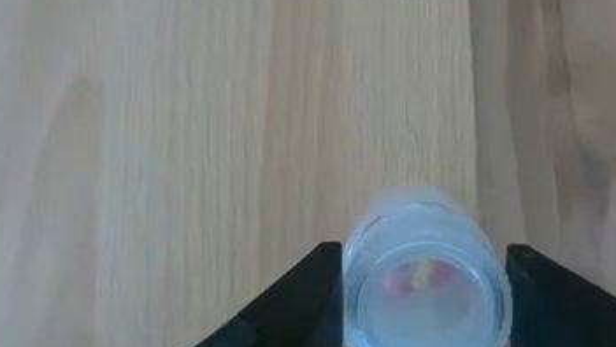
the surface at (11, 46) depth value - 21.3 cm
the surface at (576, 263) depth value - 19.4 cm
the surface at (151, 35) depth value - 20.0 cm
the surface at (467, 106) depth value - 16.9 cm
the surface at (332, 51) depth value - 18.2 cm
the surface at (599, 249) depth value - 19.3 cm
